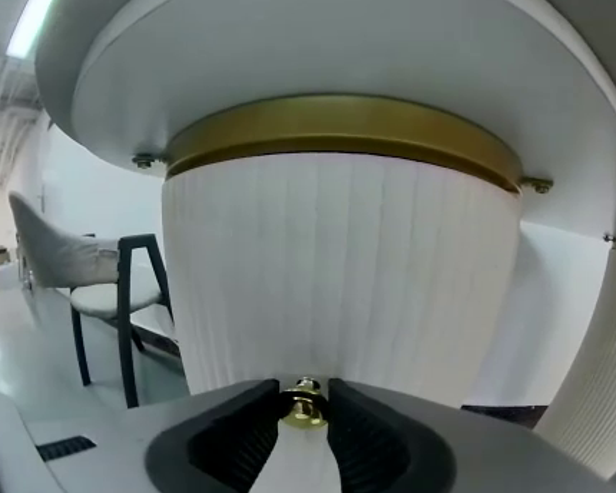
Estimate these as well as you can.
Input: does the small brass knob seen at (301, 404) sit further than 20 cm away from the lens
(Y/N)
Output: N
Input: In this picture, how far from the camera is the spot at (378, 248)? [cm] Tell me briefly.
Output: 9.4 cm.
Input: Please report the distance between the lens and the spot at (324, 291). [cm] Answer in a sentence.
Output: The spot at (324, 291) sits about 9.7 cm away.
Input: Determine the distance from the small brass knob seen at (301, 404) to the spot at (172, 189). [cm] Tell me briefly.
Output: ~13.9 cm
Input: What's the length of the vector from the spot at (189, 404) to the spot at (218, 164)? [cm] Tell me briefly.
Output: About 10.8 cm, straight-line.
